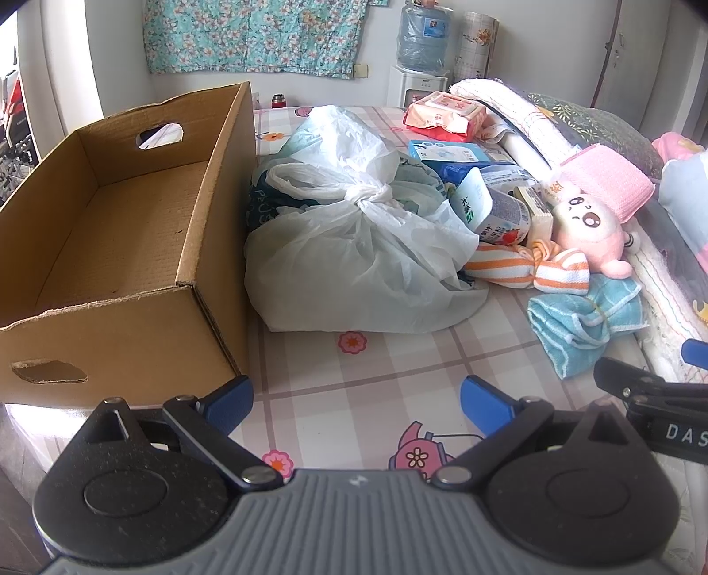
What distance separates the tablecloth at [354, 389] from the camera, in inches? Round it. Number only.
9
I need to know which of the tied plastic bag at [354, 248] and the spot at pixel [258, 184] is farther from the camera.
spot at pixel [258, 184]
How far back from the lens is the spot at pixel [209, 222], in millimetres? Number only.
164
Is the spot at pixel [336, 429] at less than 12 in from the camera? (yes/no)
Yes.
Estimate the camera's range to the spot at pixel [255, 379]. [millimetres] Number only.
226
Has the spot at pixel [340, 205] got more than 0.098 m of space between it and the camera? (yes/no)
Yes.
